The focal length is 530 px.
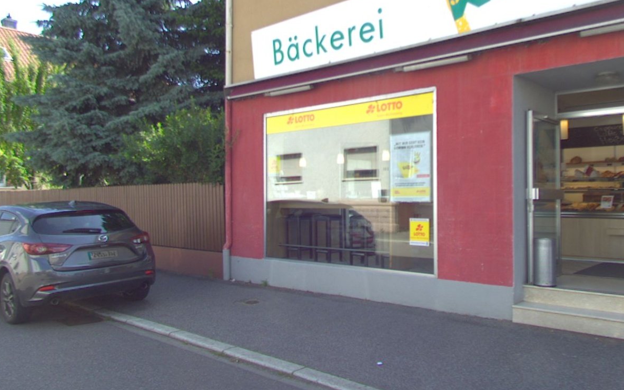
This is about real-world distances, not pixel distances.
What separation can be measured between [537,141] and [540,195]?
594 millimetres

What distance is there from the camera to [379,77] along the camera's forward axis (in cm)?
686

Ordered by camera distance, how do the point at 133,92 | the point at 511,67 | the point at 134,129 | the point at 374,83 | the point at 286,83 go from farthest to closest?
1. the point at 133,92
2. the point at 134,129
3. the point at 286,83
4. the point at 374,83
5. the point at 511,67

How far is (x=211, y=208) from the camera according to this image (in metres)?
9.34

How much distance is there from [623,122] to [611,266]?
148 inches

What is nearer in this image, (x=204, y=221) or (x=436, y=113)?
(x=436, y=113)

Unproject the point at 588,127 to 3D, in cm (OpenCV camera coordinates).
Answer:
(447, -106, 831)

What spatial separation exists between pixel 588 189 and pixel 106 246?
23.7ft

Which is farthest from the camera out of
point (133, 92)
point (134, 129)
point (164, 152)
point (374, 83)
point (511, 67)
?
point (133, 92)

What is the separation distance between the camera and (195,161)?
9131mm

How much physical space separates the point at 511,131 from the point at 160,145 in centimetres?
584

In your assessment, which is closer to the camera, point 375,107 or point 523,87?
point 523,87

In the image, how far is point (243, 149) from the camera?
28.8 ft

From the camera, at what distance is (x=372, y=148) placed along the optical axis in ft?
33.3

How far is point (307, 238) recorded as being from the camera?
1012cm

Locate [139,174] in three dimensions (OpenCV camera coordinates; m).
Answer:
(-3.78, -0.44, 11.67)

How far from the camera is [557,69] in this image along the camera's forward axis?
5.67 meters

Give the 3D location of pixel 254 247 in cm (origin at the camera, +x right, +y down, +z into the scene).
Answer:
(-94, 83, 862)

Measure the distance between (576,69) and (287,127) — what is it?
4106mm

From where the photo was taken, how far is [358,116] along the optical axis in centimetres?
716

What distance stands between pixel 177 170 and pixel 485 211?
601 cm

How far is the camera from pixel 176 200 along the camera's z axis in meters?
10.1

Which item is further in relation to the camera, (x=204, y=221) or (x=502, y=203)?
(x=204, y=221)
